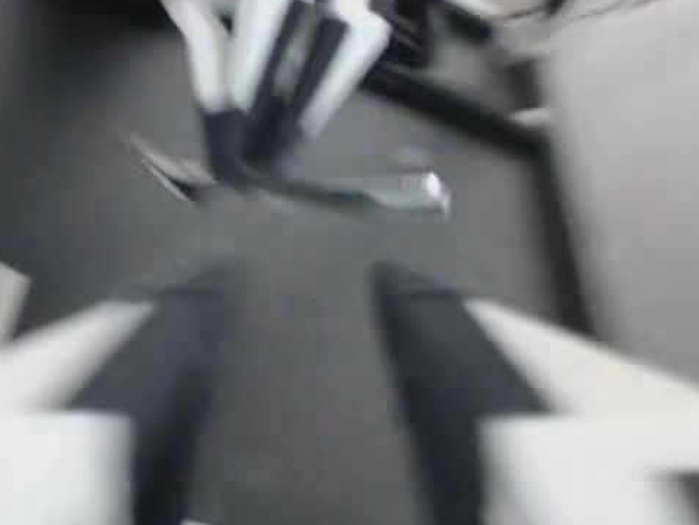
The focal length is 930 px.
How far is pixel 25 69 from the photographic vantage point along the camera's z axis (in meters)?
0.58

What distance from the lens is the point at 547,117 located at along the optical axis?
925mm

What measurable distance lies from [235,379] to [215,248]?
0.311ft

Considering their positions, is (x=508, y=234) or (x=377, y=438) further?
(x=508, y=234)

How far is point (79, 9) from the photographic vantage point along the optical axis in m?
0.66

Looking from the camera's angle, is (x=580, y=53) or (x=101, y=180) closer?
(x=101, y=180)

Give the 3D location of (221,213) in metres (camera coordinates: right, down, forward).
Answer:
(-0.080, -0.030, 0.577)

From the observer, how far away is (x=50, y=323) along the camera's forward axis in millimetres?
454

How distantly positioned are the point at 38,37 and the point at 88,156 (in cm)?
11.5

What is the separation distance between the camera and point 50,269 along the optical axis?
1.571ft

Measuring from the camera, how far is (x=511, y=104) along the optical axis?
92.5 centimetres

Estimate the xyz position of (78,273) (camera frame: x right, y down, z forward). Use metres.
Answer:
(-0.143, 0.006, 0.485)

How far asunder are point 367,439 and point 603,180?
42.8 centimetres

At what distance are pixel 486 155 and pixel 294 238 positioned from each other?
28.2 centimetres

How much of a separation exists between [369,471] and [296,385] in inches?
2.41

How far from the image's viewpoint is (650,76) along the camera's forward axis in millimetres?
837

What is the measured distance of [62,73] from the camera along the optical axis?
59.8 cm

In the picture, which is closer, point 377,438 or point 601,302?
point 377,438

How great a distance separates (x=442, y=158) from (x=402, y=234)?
0.436 feet

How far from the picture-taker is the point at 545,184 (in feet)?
2.75

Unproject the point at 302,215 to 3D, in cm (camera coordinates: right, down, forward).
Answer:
(-3.1, -3.2, 62.0)
